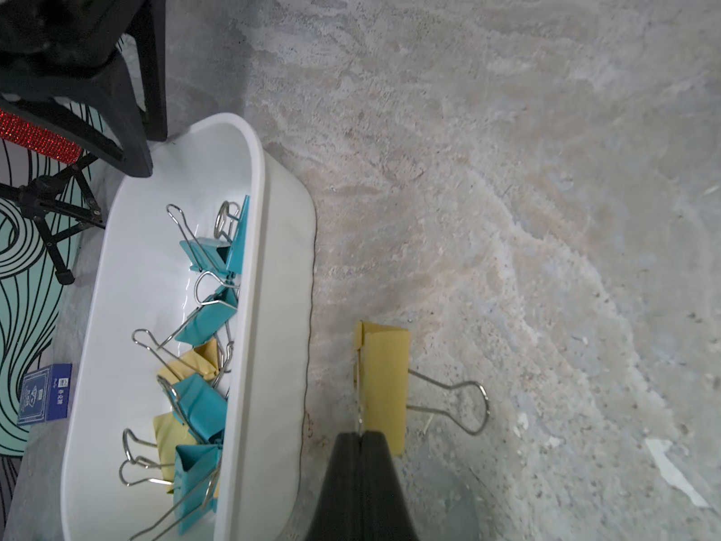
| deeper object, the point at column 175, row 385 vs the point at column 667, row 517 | The point at column 175, row 385 |
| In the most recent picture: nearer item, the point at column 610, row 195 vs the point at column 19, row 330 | The point at column 610, row 195 |
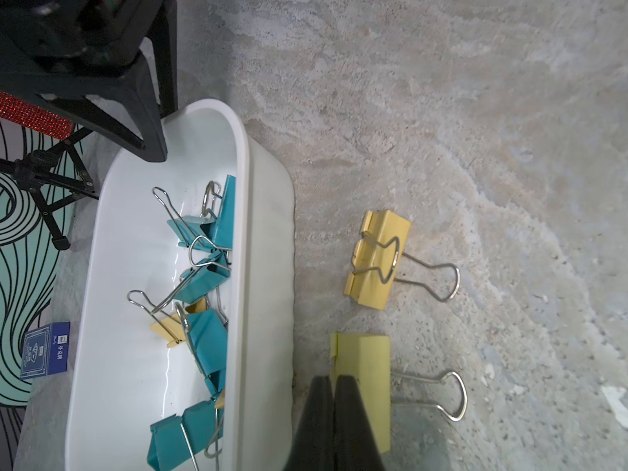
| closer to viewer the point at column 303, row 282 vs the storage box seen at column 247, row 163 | The storage box seen at column 247, row 163 |
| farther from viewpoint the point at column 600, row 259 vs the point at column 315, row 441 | The point at column 600, row 259 |
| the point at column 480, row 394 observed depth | 12.2 cm |
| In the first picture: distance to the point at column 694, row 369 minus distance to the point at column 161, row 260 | -14.1 cm |
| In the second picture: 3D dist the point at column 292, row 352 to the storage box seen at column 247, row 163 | 11.6 cm |
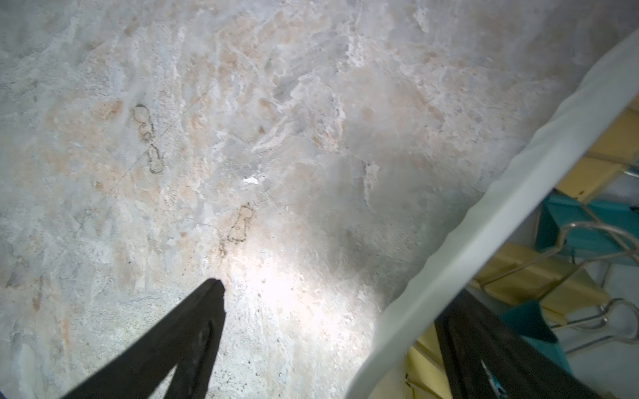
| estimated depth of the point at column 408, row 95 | 13.3 cm |
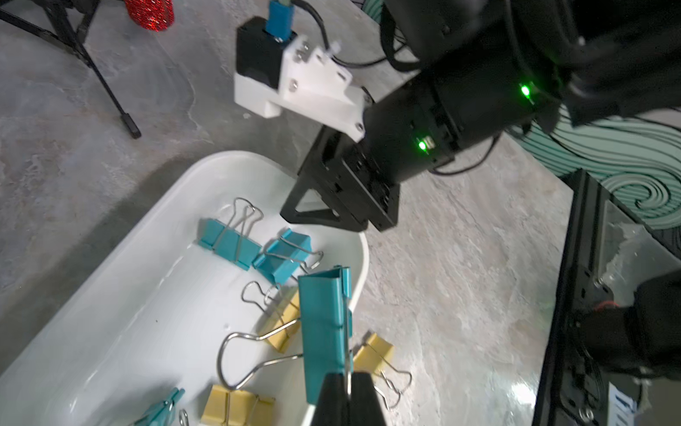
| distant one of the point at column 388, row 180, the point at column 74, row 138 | The point at column 74, row 138 |
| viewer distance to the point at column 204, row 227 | 27.3 cm |
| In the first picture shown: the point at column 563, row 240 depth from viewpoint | 13.8 cm |
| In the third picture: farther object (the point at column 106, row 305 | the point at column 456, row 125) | The point at column 106, row 305 |
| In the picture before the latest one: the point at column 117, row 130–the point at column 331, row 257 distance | 20.7 cm |
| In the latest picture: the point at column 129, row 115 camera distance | 30.7 cm |
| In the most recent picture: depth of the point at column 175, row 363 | 22.8 cm |
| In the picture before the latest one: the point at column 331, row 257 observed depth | 13.9 cm |
